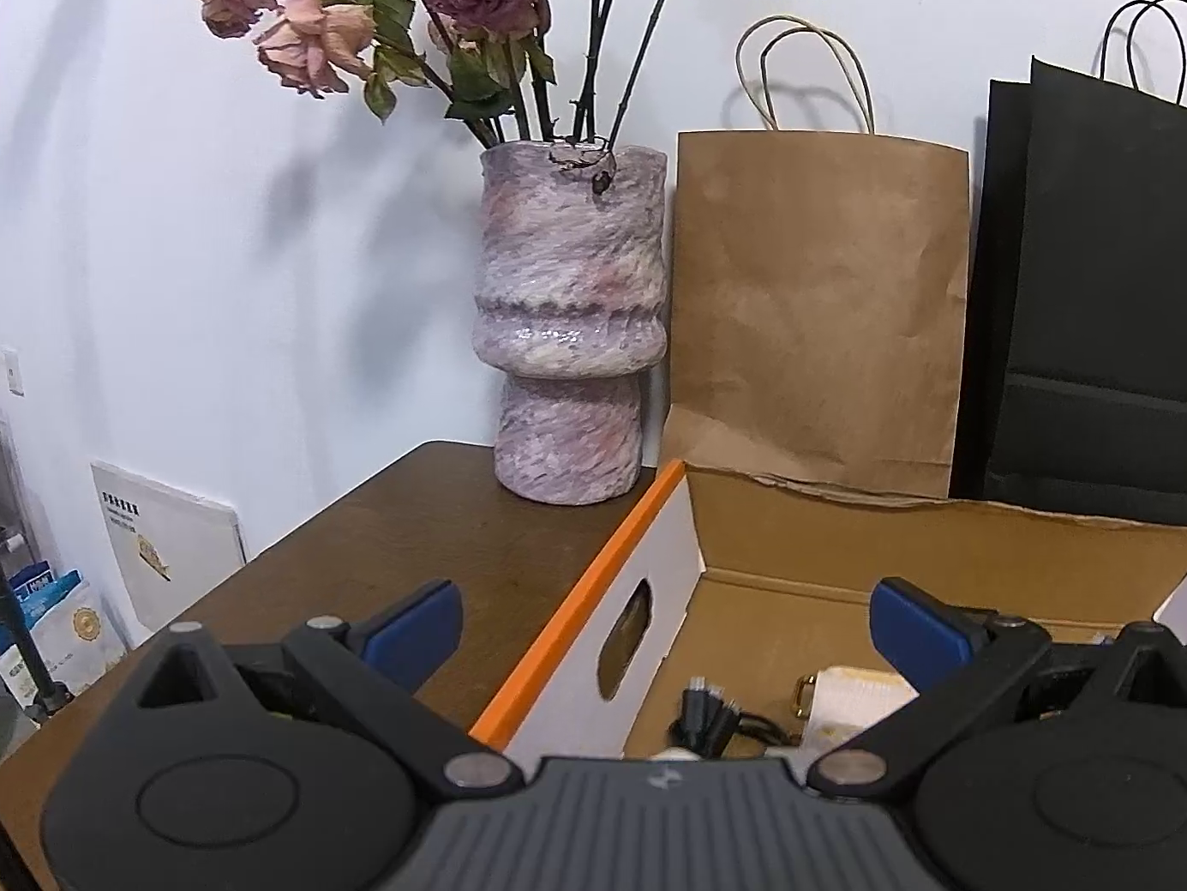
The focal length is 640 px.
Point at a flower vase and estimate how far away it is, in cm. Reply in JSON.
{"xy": [573, 269], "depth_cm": 37.5}
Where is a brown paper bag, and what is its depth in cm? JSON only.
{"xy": [816, 249], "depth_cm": 40.3}
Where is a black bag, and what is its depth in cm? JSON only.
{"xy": [1140, 273], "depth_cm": 31.3}
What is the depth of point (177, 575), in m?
0.750
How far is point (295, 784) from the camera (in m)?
0.050
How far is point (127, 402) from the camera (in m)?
0.684
